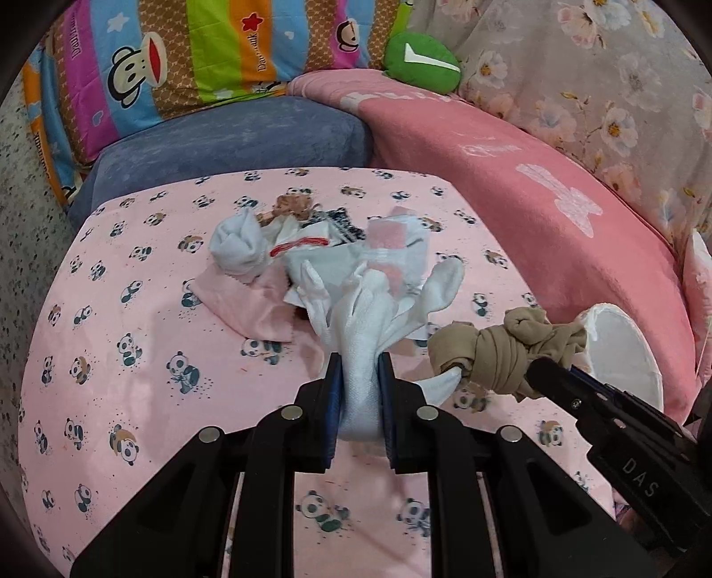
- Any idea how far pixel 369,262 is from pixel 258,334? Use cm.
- around 10.9 centimetres
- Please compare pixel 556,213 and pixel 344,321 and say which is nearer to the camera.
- pixel 344,321
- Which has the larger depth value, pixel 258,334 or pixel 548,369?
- pixel 258,334
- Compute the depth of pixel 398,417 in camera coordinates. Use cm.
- around 7.7 centimetres
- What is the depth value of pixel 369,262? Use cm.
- around 22.0 centimetres
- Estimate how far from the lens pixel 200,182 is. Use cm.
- around 34.8 centimetres
